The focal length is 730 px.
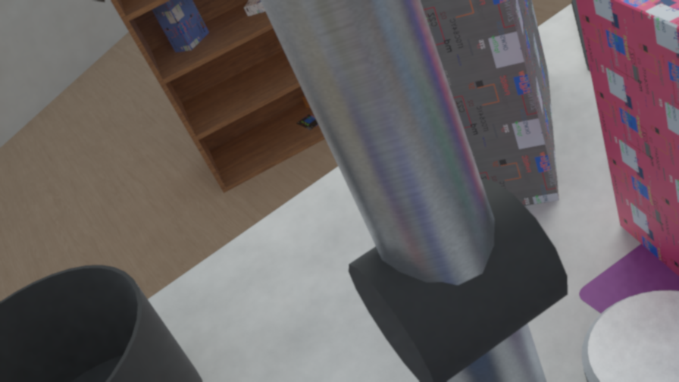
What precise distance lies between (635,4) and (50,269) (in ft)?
6.896

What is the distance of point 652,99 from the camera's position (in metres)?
0.379

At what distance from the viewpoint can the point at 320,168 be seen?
2062 millimetres

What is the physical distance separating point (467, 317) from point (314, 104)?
0.094 metres

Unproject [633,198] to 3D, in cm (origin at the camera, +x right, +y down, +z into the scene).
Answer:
(18.4, 0.5, 45.9)

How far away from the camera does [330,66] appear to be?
0.696ft

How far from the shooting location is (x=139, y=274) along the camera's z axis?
198.1 cm

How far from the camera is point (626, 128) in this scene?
0.422 meters

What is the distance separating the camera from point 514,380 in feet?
0.962

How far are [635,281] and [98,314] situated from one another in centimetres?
38.3

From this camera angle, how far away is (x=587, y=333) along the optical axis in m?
0.404

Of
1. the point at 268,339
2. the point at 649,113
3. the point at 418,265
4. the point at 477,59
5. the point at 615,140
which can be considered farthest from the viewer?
the point at 268,339

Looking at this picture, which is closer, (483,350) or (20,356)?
(483,350)

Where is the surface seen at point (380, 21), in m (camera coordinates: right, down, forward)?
(0.012, -0.048, 0.206)

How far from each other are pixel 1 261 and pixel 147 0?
3.347 feet

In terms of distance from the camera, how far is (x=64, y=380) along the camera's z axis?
577 millimetres

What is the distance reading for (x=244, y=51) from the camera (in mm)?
2247

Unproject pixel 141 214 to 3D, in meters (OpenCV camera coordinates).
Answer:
(-0.602, 0.073, 2.230)

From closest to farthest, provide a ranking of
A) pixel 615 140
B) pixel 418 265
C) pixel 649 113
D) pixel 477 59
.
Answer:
pixel 418 265
pixel 649 113
pixel 615 140
pixel 477 59

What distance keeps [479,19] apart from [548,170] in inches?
5.11

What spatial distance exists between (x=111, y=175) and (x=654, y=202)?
90.36 inches

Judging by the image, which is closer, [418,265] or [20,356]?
[418,265]

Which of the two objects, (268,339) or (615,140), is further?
(268,339)
